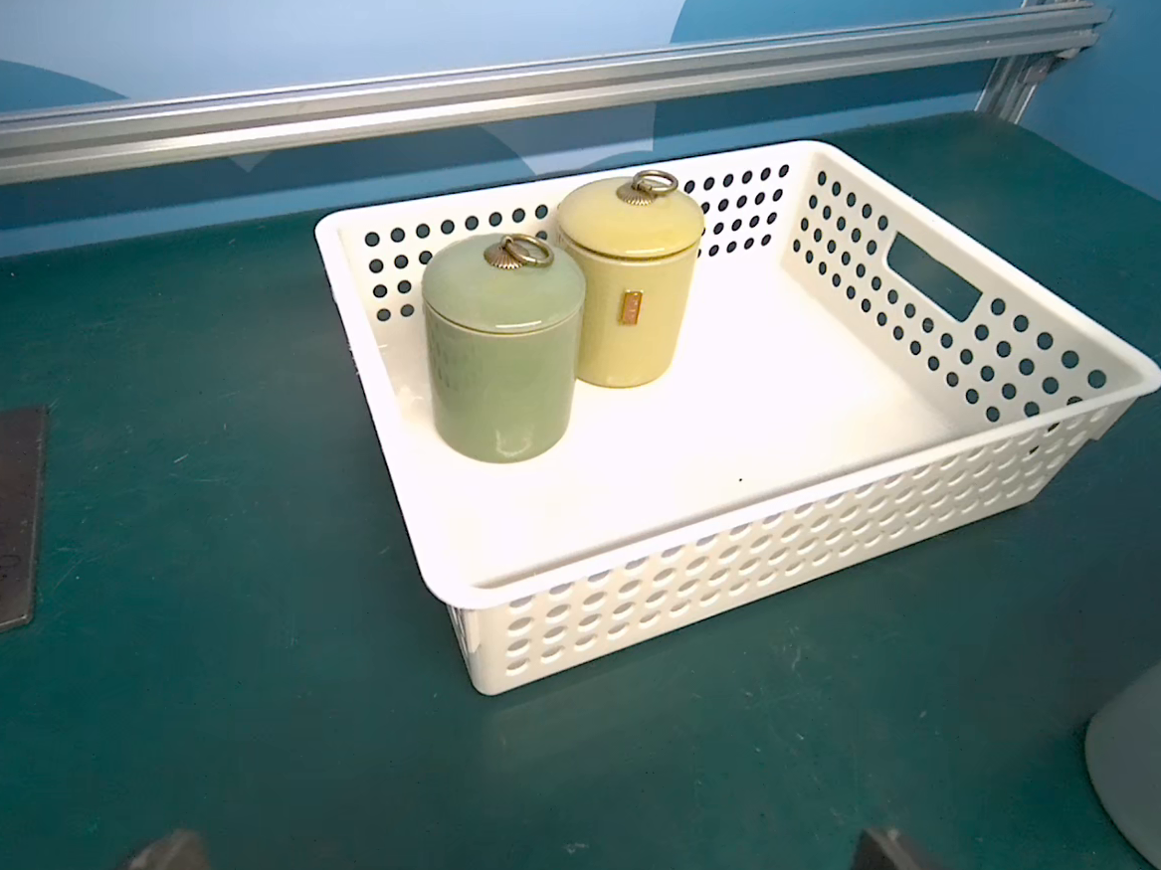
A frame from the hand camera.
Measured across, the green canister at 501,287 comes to 7.2 centimeters.
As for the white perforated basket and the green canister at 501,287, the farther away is the white perforated basket.
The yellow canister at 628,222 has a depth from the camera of 34.4 centimeters.
